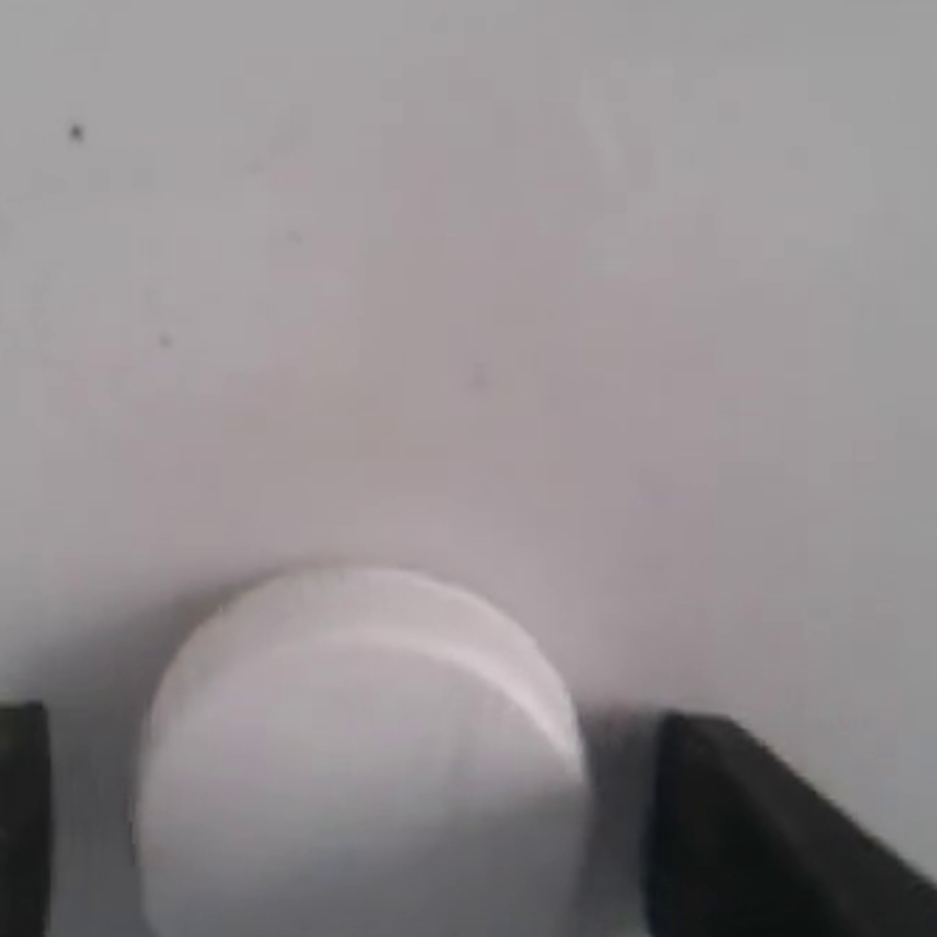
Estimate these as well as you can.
What is the white bottle cap's position relative to the fingertips, in the tool frame? A rough figure will do.
Estimate: 0 centimeters to the left, 1 centimeter up and 1 centimeter back.

